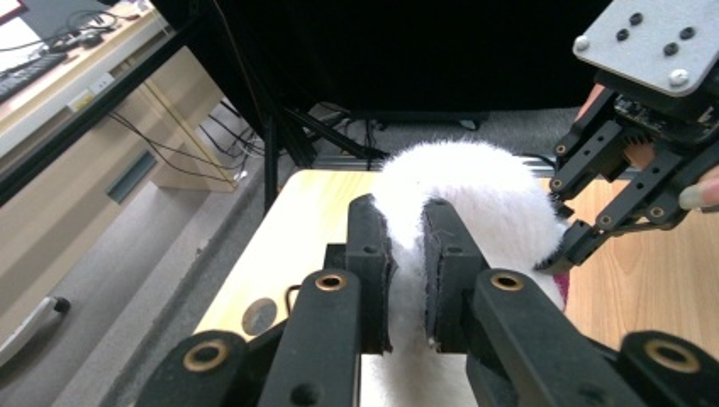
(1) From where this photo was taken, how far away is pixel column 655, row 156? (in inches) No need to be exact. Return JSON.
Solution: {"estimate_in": 7}
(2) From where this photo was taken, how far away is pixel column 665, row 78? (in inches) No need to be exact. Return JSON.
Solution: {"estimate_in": 6}
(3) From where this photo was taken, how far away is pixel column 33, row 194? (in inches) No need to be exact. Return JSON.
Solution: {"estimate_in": 41}
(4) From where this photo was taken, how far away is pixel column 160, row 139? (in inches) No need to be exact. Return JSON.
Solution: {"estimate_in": 54}
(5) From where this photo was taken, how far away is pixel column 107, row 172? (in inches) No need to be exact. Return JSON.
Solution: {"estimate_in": 48}
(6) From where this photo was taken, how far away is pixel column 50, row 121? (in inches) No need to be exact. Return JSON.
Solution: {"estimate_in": 41}
